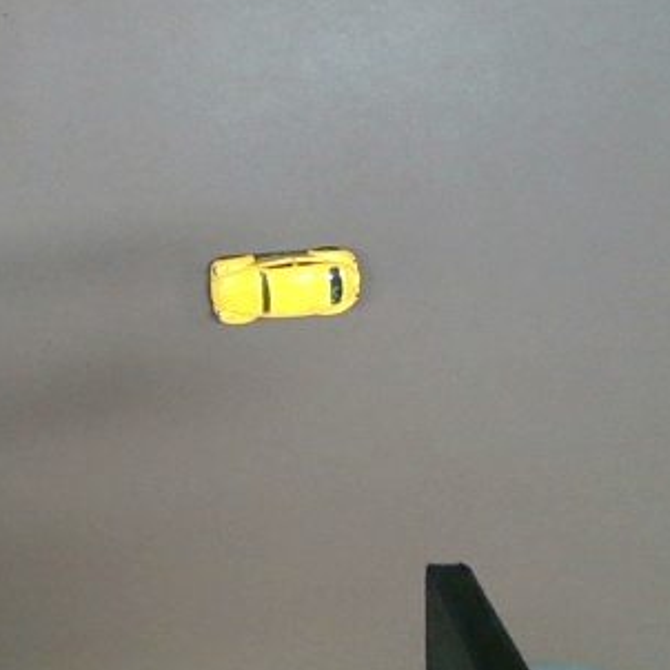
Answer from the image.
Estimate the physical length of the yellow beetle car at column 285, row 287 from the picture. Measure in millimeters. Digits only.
108

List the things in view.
a yellow toy car, a grey surface, and a black gripper finger

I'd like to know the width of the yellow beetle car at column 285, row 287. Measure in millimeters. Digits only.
45

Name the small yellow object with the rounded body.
a toy car

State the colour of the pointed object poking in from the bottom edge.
black

